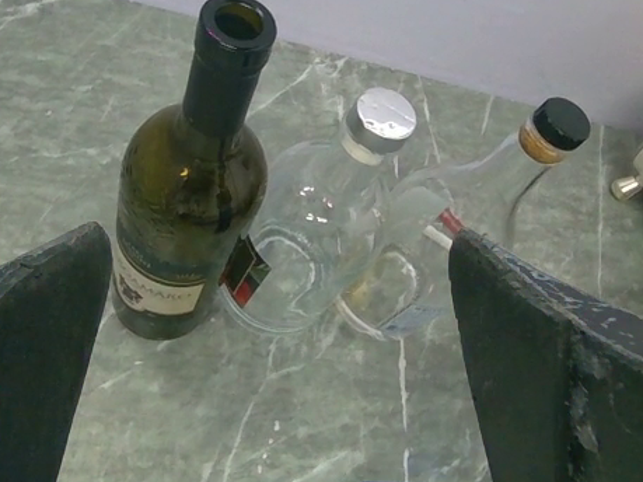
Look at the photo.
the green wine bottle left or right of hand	left
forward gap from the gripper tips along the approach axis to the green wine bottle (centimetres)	9.8
